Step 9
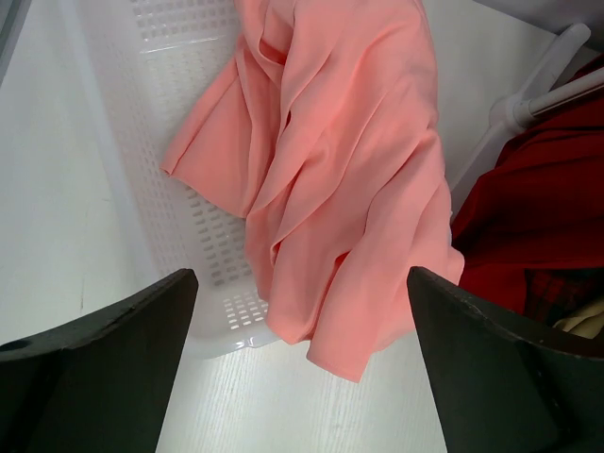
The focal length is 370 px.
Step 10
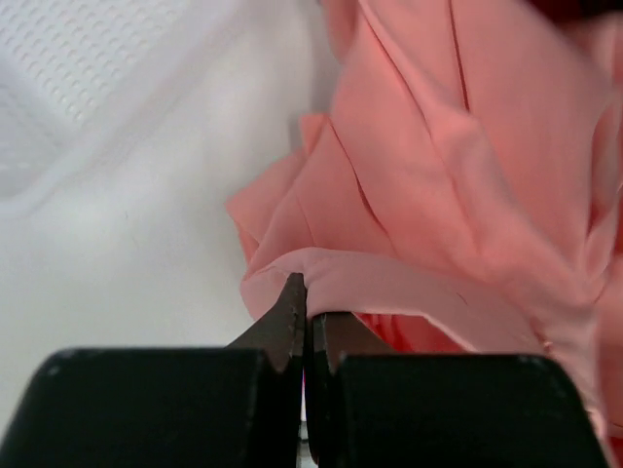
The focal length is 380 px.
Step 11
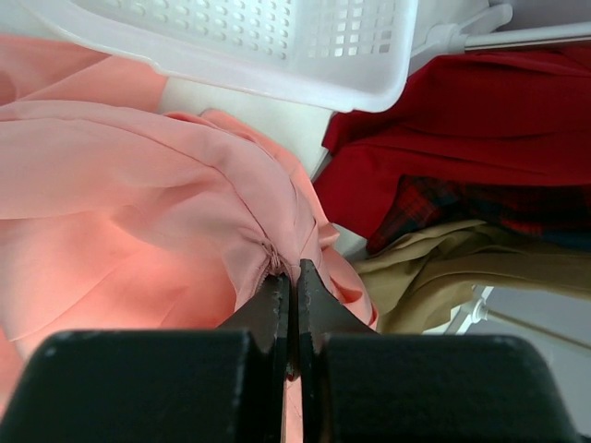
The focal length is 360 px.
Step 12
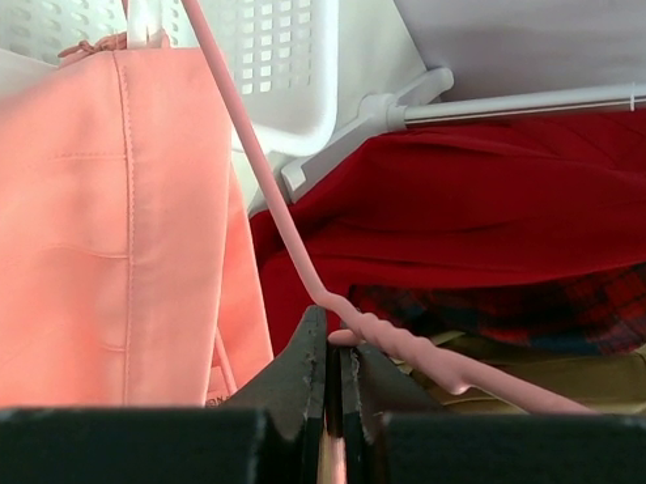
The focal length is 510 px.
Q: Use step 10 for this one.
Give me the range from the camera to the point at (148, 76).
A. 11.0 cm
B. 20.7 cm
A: B
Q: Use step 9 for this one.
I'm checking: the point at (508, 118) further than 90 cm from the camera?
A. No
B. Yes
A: A
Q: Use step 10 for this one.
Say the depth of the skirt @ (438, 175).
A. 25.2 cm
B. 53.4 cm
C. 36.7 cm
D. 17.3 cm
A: A
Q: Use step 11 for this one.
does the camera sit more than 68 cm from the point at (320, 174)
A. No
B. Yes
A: A
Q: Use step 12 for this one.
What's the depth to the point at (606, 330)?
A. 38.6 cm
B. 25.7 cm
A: A
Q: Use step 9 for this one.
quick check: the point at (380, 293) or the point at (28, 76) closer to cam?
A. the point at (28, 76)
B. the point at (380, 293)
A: B
